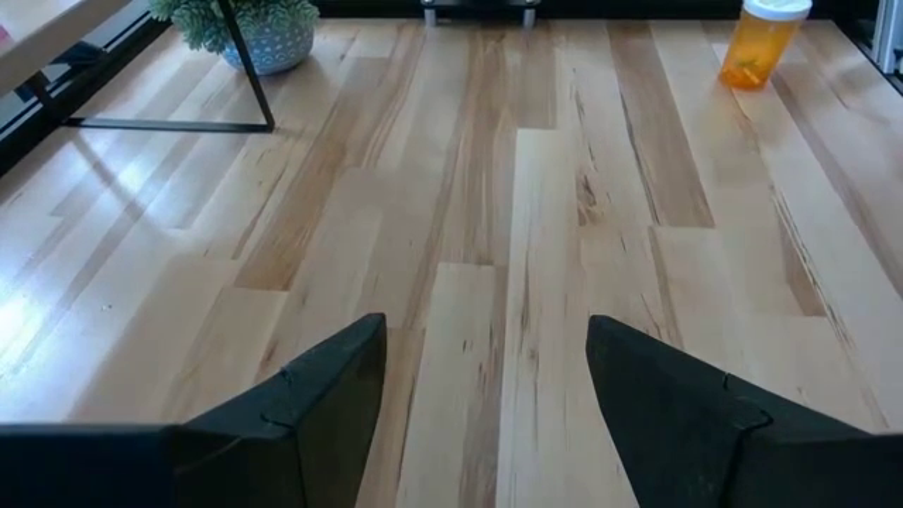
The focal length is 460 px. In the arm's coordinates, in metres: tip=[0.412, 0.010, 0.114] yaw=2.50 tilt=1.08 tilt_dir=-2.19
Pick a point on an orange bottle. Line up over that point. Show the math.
Orange bottle: at (766, 44)
Spot straight below the gripper: (494, 491)
Offset right in the image ≈ 0.244 m
Offset up in the image ≈ 0.318 m
Image right, in the arm's axes = (cos(yaw), sin(yaw)) = (cos(2.50), sin(2.50)) = (-0.801, 0.598)
Image up, in the arm's axes = (-sin(yaw), cos(yaw)) = (-0.598, -0.801)
Move = offset right * image right + offset up * image up = 0.244 * (-0.801, 0.598) + 0.318 * (-0.598, -0.801) = (-0.386, -0.109) m
Goal = tip + move = (0.412, 0.010) + (-0.386, -0.109) = (0.026, -0.099) m
Distance to move = sqrt((-0.386)^2 + (-0.109)^2) = 0.401 m
Already lined up (within 0.02 m)? 0.401 >= 0.02, so no
